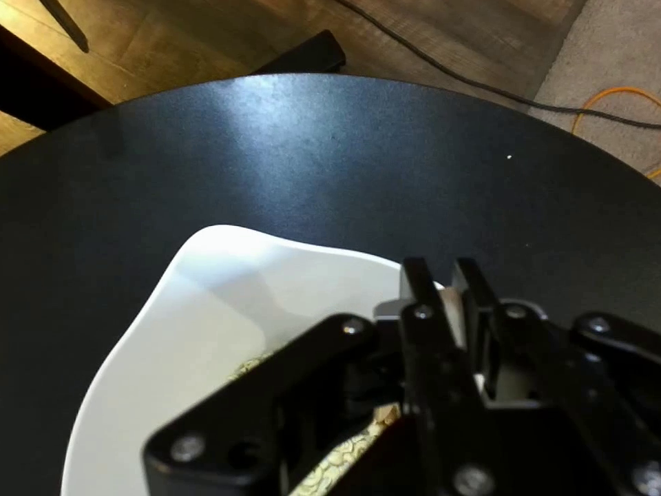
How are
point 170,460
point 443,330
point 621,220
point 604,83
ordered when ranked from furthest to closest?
point 604,83 > point 621,220 > point 443,330 > point 170,460

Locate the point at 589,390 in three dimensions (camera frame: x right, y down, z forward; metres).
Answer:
(0.047, 0.026, 0.089)

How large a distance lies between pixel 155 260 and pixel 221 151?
11.7cm

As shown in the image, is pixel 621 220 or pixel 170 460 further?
pixel 621 220

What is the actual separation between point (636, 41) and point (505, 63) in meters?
0.342

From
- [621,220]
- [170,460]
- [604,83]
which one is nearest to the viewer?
[170,460]

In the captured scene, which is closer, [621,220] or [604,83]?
[621,220]

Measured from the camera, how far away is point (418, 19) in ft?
4.596

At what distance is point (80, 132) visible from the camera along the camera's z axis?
19.10 inches

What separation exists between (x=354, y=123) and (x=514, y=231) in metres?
0.179

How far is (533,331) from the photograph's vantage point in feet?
0.385

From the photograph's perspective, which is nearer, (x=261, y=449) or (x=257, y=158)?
(x=261, y=449)

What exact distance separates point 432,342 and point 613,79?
1.479 meters

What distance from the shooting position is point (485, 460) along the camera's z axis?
0.235 feet

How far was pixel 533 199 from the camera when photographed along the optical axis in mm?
458

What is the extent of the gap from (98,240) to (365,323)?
414 mm

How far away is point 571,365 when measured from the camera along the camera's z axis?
0.317 feet

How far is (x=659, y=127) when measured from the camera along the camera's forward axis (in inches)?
50.79

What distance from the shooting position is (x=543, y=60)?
4.477ft

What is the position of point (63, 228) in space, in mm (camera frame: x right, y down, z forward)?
(-244, -18, 475)

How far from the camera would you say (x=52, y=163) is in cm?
48.3

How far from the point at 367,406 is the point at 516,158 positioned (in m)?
0.396

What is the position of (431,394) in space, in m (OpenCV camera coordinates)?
(0.018, 0.026, 0.090)
